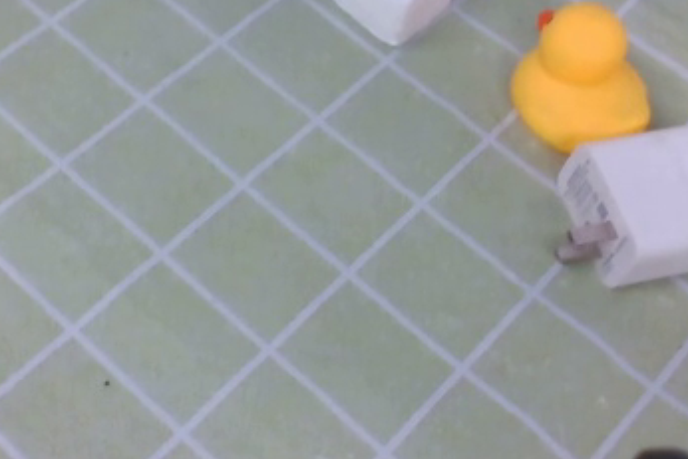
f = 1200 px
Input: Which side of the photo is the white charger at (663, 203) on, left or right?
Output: right
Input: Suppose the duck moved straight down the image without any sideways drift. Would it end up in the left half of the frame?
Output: no
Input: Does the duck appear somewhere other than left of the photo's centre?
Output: yes
